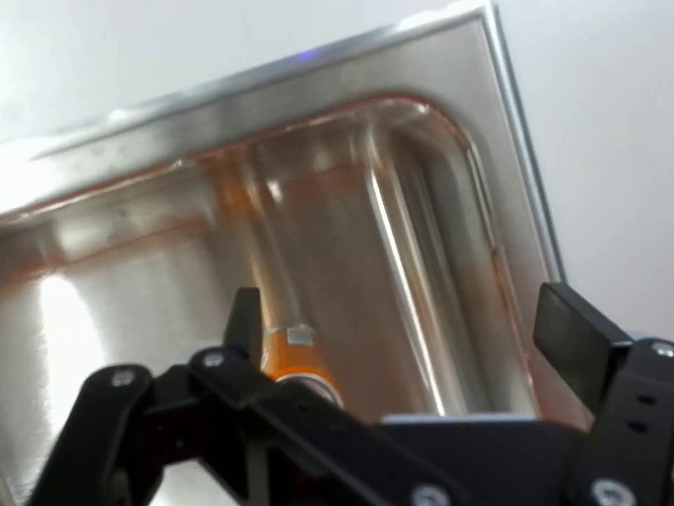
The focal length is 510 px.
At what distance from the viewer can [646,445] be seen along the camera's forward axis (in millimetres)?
83

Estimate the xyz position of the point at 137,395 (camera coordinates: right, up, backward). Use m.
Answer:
(-0.040, -0.028, -0.100)

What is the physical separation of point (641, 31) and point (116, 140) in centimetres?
28.8

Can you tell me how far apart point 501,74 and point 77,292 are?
297 mm

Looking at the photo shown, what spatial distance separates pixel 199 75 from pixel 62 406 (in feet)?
0.81

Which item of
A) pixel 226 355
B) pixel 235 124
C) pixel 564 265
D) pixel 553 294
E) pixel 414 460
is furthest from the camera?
pixel 564 265

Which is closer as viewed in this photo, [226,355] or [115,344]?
[226,355]

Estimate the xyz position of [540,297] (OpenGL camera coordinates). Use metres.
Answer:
(0.062, -0.014, -0.162)

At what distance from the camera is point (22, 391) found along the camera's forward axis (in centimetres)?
34.0

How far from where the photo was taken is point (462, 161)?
0.29 metres

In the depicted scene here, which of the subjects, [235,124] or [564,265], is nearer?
[235,124]

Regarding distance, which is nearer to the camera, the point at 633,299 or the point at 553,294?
the point at 553,294

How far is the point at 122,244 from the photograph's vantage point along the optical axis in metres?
0.34

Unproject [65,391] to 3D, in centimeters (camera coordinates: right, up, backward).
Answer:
(-18.8, -9.6, -34.5)

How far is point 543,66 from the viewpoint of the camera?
0.949 ft

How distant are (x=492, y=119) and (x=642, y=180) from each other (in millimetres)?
96

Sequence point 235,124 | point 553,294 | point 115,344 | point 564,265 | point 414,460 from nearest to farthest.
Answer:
1. point 414,460
2. point 553,294
3. point 235,124
4. point 564,265
5. point 115,344

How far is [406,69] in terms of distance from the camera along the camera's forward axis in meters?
0.28

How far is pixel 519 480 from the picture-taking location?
0.278 ft

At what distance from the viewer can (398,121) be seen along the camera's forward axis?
11.26 inches

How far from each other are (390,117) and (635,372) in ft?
0.68

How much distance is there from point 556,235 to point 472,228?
0.05 metres

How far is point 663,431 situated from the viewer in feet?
0.29
